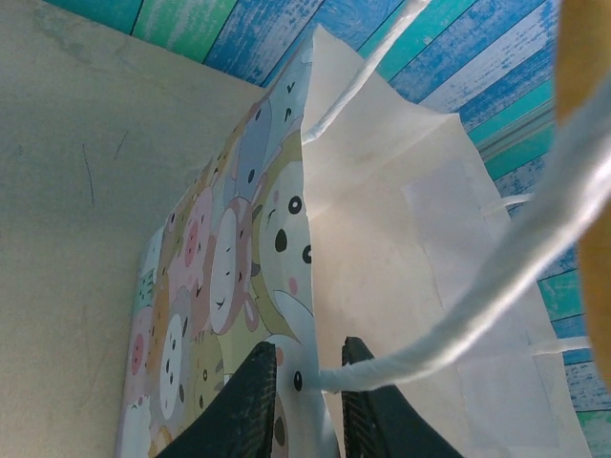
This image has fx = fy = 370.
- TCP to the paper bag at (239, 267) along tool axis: 4.5 centimeters
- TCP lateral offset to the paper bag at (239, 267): 2.6 centimeters left
